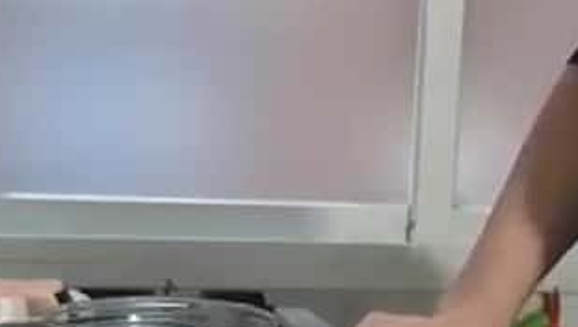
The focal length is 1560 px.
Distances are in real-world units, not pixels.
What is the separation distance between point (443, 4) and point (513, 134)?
0.17 meters

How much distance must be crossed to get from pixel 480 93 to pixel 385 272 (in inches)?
9.1

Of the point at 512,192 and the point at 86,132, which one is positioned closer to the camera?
the point at 512,192

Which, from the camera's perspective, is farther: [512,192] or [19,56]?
[19,56]

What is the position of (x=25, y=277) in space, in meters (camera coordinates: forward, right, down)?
(1.60, -0.27, 0.12)

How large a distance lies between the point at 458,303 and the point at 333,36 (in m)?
0.76

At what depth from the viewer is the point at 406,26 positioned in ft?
5.67

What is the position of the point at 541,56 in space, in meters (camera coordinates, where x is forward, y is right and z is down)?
(1.74, 0.28, -0.12)

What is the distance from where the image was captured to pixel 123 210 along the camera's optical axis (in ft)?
5.49

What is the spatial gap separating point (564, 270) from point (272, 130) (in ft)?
1.15

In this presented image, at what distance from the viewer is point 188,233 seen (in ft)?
5.49

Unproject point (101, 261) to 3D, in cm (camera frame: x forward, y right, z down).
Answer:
(161, -20, 10)

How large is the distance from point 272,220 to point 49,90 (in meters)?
0.28

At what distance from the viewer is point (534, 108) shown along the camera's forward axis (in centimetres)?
174

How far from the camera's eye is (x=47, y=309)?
4.14ft

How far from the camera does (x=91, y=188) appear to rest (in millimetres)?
1693

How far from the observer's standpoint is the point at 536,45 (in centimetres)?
174

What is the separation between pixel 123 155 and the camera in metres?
1.70

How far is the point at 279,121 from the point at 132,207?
0.19 m

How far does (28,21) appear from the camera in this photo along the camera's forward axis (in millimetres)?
1672
